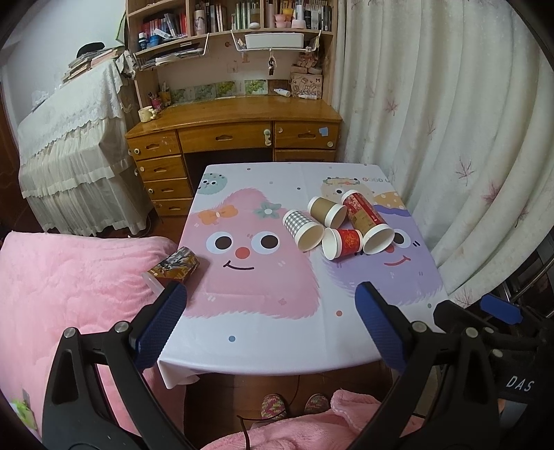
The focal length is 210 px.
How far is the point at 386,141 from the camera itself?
0.83 metres

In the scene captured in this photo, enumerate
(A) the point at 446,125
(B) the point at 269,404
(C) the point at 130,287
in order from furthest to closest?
(B) the point at 269,404, (C) the point at 130,287, (A) the point at 446,125

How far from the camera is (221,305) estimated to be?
462 millimetres

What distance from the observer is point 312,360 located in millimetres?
372

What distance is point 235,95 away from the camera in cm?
180.8

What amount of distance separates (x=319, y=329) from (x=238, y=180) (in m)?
0.61

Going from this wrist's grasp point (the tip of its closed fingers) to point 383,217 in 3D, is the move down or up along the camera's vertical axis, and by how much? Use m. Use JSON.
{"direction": "up", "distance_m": 0.049}

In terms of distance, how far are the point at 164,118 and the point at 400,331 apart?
1.85m

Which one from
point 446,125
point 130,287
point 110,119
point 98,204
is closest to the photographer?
point 446,125

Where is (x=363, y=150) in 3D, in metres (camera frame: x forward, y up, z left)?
(1.044, 0.386, -0.479)

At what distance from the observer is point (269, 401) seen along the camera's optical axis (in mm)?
806

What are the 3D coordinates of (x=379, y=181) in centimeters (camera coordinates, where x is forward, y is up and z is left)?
(83.5, 17.3, -45.5)

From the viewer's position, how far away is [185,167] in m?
1.48

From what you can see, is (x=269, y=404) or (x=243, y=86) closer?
(x=269, y=404)

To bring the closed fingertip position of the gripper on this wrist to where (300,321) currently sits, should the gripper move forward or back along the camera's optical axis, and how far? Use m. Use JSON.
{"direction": "forward", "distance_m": 0.307}

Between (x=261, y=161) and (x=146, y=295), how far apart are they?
116.0 centimetres

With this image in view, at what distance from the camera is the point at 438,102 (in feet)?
1.48

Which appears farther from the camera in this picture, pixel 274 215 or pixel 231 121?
pixel 231 121

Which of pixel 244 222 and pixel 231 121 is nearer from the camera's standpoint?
pixel 244 222

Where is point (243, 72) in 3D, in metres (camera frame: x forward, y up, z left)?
(1.651, 1.422, 0.302)

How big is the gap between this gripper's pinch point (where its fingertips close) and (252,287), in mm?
394

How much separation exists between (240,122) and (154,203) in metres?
1.07

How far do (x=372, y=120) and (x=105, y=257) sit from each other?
135.4 centimetres

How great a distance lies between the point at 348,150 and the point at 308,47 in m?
0.91

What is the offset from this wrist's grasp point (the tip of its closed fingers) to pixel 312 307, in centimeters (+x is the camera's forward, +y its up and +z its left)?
(33.0, -16.5, -8.8)

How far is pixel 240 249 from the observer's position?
1.903ft

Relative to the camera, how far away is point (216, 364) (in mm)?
362
